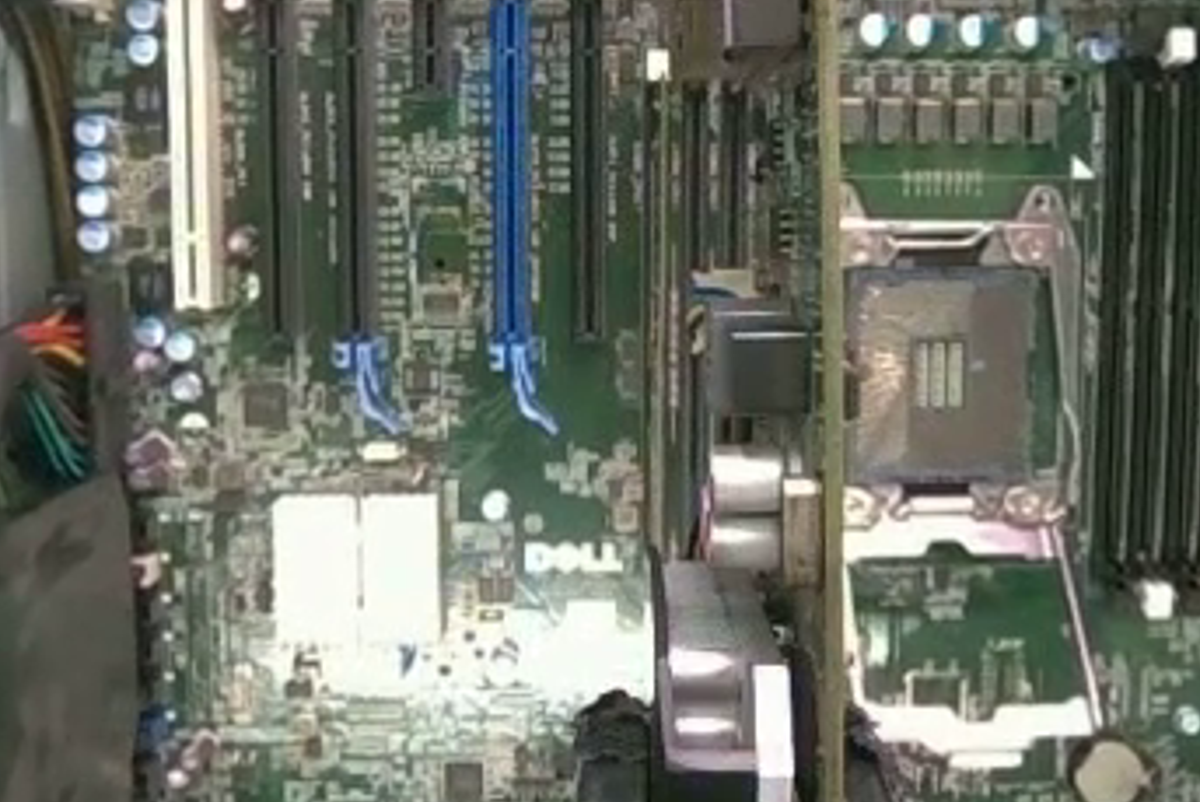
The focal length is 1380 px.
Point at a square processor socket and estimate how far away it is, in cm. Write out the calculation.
Pixel: (942, 334)
Opposite edges: (944, 267), (944, 481)
Size in pixels = 481 - 267 = 214 px
Actual size ≈ 5.8 cm
Depth = focal length × actual size / size in pixels = 1380 × 5.8 / 214 = 37.4 cm
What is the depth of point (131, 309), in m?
0.363
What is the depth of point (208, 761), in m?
0.376
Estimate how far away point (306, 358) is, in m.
0.368
